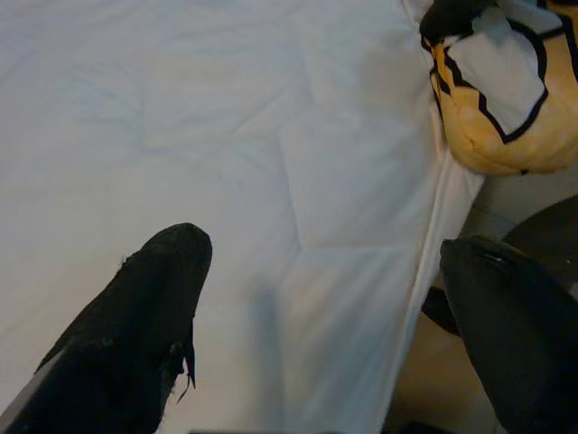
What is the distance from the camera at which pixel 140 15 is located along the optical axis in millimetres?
309

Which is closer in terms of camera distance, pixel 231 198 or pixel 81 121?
pixel 231 198

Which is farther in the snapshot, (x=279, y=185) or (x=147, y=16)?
(x=147, y=16)

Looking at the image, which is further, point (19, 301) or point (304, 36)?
point (304, 36)

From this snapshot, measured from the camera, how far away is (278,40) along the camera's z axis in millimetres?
280

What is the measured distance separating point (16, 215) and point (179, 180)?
11.0 cm

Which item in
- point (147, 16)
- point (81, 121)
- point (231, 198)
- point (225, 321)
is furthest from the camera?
point (147, 16)

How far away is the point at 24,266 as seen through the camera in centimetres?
22.5

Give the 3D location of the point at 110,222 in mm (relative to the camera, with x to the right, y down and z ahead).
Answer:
(-113, 3, 232)

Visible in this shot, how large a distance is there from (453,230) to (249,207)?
0.134m

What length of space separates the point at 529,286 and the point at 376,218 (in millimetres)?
160

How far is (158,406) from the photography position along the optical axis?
0.070 meters

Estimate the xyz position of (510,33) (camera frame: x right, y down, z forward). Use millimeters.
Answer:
(152, -128, 253)

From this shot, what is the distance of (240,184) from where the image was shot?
23.5cm

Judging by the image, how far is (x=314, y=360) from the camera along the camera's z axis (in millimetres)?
206

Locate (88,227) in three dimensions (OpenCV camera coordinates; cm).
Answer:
(-12.7, 0.5, 23.2)

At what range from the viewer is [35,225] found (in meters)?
0.237

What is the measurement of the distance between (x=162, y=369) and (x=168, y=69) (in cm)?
26.3

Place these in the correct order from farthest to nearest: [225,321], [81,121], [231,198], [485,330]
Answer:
[81,121] > [231,198] > [225,321] > [485,330]

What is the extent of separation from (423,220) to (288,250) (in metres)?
0.091

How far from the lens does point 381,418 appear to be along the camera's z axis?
20.8 cm

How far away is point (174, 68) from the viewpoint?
11.04 inches

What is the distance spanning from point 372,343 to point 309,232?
0.242 feet
